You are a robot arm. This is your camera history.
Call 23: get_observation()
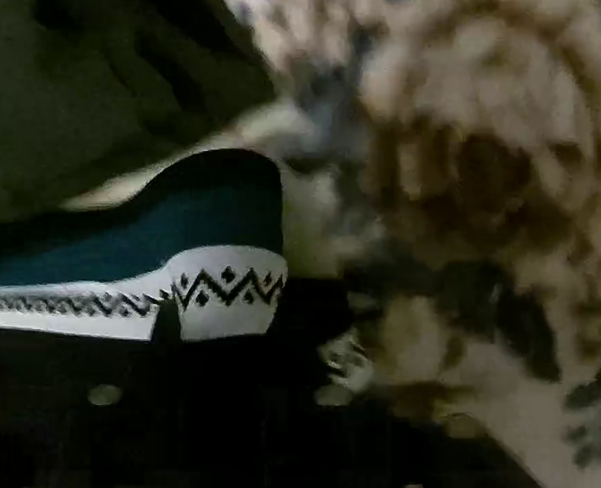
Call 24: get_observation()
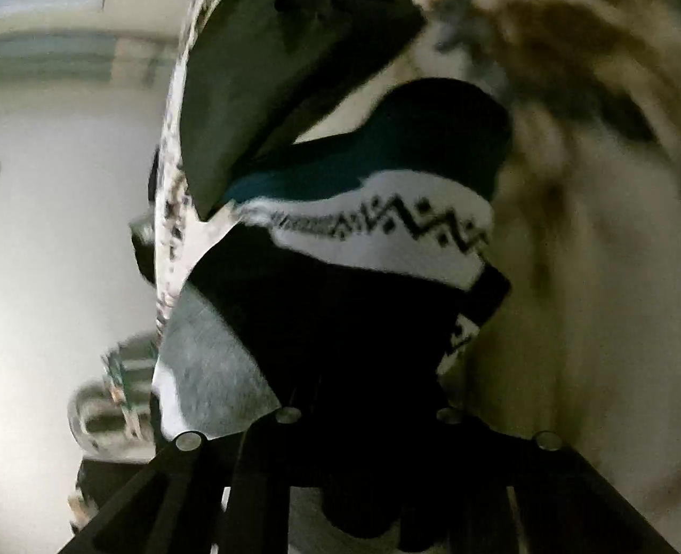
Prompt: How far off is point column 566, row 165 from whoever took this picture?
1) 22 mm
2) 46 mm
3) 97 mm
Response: 3)

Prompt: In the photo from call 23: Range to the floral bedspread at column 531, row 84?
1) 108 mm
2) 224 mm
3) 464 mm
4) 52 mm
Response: 1)

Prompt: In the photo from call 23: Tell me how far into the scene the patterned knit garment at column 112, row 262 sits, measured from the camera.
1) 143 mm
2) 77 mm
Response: 1)

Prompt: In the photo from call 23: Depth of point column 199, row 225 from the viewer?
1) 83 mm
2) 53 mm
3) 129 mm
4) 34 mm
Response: 3)

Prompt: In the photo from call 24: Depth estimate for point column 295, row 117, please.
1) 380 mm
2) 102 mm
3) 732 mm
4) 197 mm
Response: 4)

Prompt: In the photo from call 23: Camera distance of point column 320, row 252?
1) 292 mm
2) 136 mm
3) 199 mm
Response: 2)

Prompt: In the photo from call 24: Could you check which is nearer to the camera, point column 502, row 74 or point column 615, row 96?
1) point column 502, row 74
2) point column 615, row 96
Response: 2)

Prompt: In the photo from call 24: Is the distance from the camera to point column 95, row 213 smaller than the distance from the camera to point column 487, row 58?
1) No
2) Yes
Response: 1)

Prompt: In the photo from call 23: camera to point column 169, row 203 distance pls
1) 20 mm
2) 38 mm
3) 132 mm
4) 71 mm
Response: 3)

